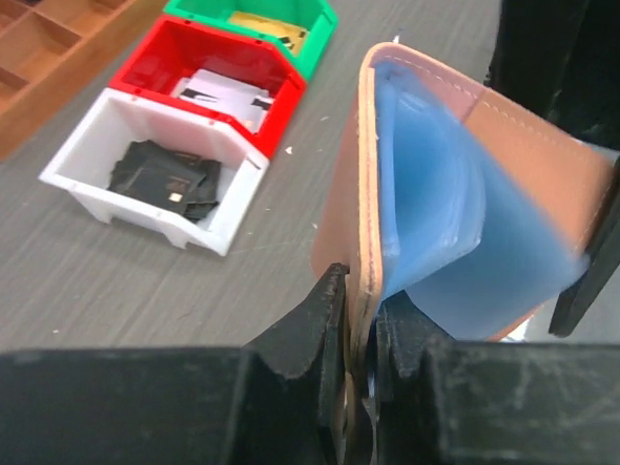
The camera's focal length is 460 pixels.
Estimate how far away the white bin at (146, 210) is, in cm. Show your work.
True size ≈ 18.6 cm
Edges: (67, 140), (250, 202)
Size in the image = sqrt((250 - 67)^2 + (202 - 140)^2) = 193 px
Distance from the camera = focal length * true size / size in the image = 460 * 18.6 / 193 = 44.3 cm
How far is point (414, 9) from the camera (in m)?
0.672
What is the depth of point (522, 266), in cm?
14.2
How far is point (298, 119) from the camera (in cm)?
57.0
